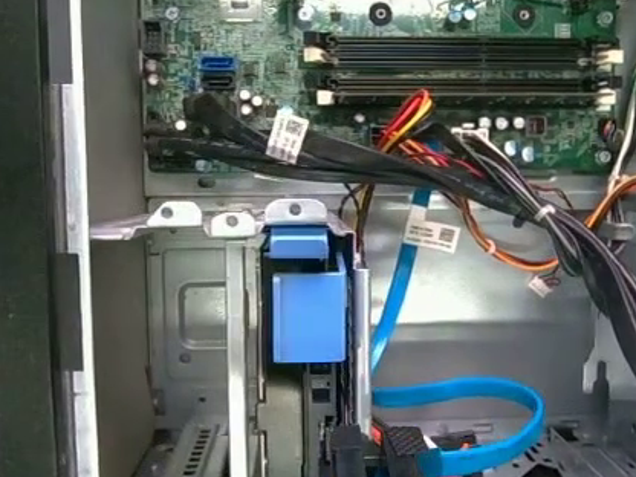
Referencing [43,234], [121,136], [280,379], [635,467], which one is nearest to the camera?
[43,234]

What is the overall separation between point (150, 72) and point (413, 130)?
134 mm

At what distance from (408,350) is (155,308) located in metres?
0.140

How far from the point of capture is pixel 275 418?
0.184 m

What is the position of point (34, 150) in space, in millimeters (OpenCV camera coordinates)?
(-71, -22, 153)

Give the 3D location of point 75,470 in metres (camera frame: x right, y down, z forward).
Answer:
(-0.066, 0.063, 0.167)

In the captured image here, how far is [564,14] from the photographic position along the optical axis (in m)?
0.308

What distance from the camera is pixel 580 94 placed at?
29.3cm

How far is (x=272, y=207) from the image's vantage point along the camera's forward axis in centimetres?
17.2

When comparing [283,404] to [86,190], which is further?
[283,404]

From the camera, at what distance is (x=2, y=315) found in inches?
6.16

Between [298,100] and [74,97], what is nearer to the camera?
[74,97]

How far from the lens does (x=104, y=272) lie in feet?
0.808

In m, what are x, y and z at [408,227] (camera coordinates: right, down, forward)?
(0.042, -0.005, 0.276)

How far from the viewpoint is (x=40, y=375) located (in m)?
0.158

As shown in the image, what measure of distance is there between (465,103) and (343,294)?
0.535 feet

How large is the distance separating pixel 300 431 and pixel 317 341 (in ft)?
0.097

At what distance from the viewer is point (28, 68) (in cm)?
15.1

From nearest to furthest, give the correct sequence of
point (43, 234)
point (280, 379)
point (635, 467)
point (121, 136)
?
point (43, 234), point (280, 379), point (121, 136), point (635, 467)

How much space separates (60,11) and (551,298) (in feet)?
0.933

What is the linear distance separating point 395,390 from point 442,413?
0.407 ft

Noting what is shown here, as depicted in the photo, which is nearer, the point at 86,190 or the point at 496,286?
the point at 86,190

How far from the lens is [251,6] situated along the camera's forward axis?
302 mm
